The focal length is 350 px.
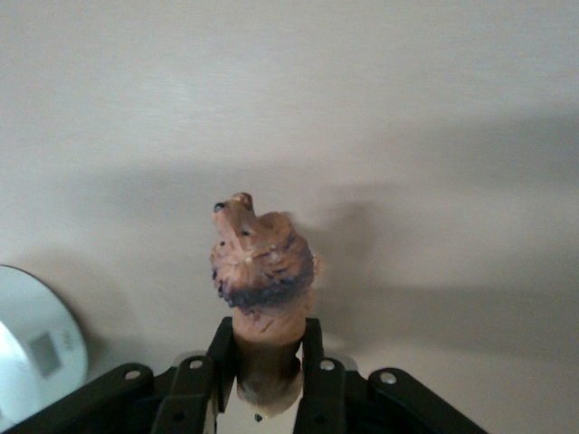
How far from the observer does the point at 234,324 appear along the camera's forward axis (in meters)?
0.131

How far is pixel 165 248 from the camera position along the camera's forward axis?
0.209 metres

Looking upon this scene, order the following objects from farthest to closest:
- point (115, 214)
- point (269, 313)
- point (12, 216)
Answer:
point (12, 216) > point (115, 214) > point (269, 313)

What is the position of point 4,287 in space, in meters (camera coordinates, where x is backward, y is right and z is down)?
(-0.230, -0.190, 0.044)

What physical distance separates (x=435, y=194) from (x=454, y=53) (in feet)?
0.197

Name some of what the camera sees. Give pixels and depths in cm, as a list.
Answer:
- lion statue (261, 270): 10.3 cm

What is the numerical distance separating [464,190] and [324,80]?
0.081 metres

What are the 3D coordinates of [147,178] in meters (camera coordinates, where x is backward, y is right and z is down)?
(-0.199, -0.082, -0.024)

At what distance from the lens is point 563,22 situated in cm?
13.3

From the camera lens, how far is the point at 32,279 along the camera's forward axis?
243 millimetres

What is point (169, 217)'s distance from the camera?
0.202 meters

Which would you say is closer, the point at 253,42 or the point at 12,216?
the point at 253,42

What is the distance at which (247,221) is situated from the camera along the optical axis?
106mm

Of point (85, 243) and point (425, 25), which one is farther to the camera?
point (85, 243)

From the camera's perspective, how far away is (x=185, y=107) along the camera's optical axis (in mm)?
182

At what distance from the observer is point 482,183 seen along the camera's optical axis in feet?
0.510

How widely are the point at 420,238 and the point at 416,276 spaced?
2.0cm

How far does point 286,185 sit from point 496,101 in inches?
3.93
